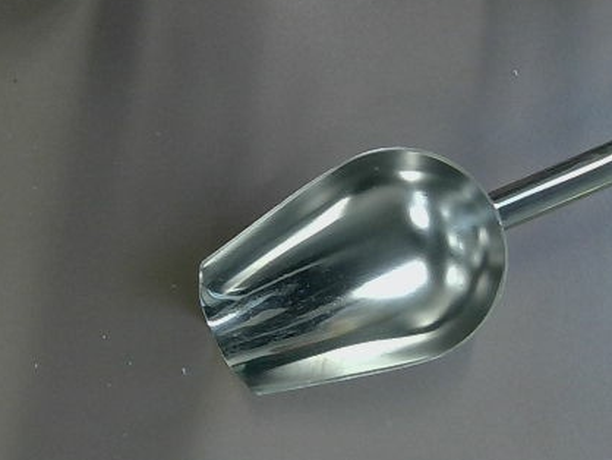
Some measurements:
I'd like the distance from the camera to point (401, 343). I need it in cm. approx. 30.7 centimetres
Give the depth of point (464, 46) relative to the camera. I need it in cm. approx. 34.8 centimetres
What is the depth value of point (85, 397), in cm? approx. 33.7 centimetres
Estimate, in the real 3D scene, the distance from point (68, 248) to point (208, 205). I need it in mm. approx. 74 millimetres
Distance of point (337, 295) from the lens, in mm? approx. 315 millimetres
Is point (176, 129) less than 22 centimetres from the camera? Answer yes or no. no
